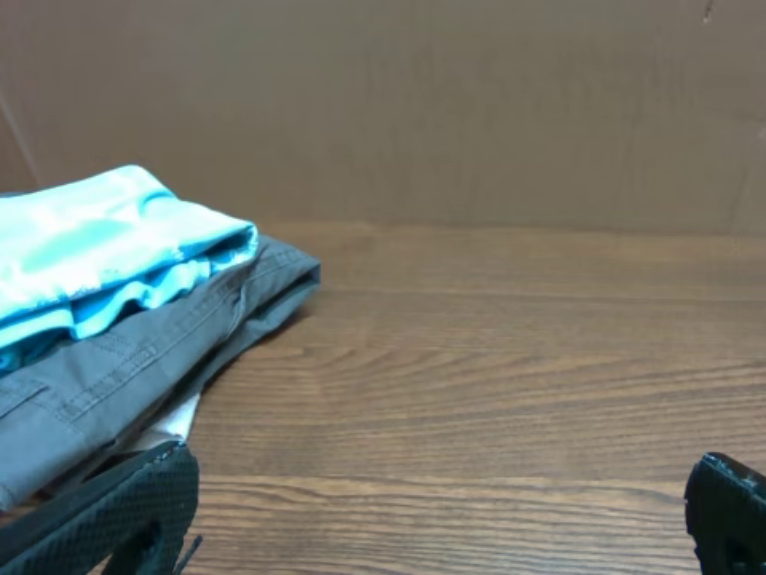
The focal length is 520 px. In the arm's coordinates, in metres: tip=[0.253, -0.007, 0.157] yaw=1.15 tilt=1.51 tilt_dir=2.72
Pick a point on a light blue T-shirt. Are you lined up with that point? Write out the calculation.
Light blue T-shirt: at (85, 248)
Where the gripper would land if lowered straight down: below the picture
Error right in the picture: about -0.226 m
Error up in the picture: about 0.231 m
Picture right, in the arm's axes = (cos(yaw), sin(yaw)) = (cos(1.15), sin(1.15)) = (0.408, 0.913)
Picture up, in the arm's axes = (-sin(yaw), cos(yaw)) = (-0.913, 0.408)
Move = error right * picture right + error up * picture up = -0.226 * (0.408, 0.913) + 0.231 * (-0.913, 0.408) = (-0.303, -0.112) m
Goal = tip + move = (0.253, -0.007) + (-0.303, -0.112) = (-0.050, -0.119) m
Distance to move = sqrt((-0.303)^2 + (-0.112)^2) = 0.323 m
Lined up (within 0.02 m)? 0.323 >= 0.02, so no
